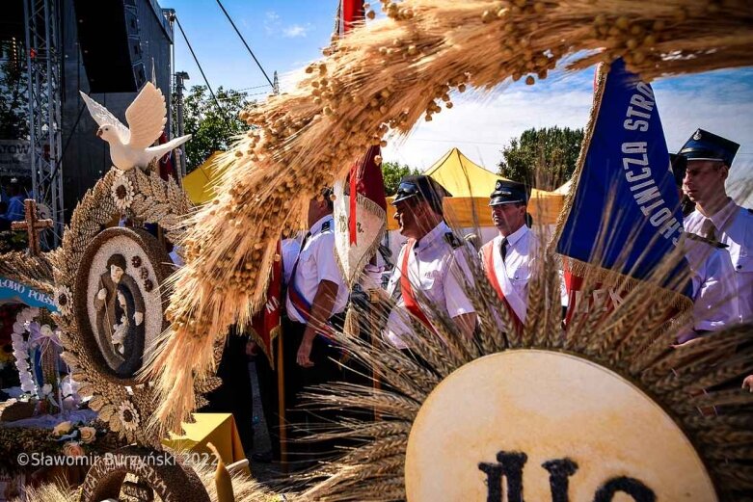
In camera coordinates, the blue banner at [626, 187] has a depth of 3.00 meters.
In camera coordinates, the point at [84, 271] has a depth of 4.16 meters.
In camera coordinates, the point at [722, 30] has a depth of 2.27 meters.
